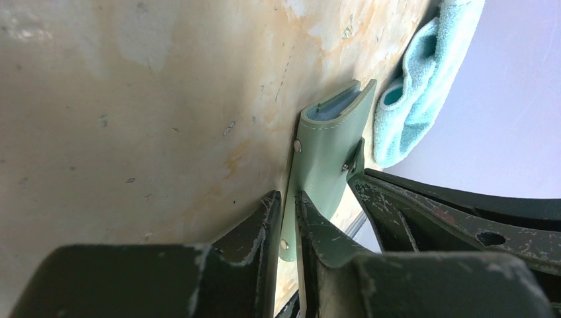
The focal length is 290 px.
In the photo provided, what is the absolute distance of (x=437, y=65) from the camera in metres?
0.305

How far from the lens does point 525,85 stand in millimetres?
508

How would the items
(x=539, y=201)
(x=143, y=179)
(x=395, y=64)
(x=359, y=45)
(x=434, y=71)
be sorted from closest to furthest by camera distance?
(x=143, y=179)
(x=539, y=201)
(x=359, y=45)
(x=395, y=64)
(x=434, y=71)

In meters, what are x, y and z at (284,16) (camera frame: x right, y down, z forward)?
(0.000, -0.047, 0.094)

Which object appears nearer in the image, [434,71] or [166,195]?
[166,195]

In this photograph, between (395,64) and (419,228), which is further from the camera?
(395,64)

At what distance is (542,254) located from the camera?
0.097 meters

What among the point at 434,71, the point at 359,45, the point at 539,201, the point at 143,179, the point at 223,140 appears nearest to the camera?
the point at 143,179

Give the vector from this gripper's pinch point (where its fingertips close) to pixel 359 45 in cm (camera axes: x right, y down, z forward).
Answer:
(4.3, -8.5, 1.7)

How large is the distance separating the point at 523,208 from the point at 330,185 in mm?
94

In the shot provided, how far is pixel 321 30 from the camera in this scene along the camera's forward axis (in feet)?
0.392

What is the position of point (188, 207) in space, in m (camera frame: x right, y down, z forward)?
(-0.032, 0.016, 0.093)

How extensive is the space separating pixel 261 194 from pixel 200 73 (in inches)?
2.99

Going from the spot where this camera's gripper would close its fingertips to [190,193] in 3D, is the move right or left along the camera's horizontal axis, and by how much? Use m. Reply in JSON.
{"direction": "left", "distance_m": 0.030}

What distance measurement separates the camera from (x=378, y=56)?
20.8 cm

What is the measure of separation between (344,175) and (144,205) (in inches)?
5.53

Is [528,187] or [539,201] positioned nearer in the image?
[539,201]

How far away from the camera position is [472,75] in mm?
545

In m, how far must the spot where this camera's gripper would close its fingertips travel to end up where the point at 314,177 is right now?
0.018

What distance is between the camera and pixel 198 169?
3.53 inches

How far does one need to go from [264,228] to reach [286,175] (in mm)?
60

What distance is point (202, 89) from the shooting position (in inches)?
3.03

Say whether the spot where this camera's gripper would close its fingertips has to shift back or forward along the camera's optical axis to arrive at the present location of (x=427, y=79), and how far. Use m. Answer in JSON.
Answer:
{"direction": "forward", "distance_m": 0.149}

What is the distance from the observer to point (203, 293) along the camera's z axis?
0.035m

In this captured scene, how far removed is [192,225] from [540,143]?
0.648 metres

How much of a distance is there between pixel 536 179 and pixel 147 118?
0.682 metres

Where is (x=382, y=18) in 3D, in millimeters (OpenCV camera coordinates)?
(61, -89, 179)
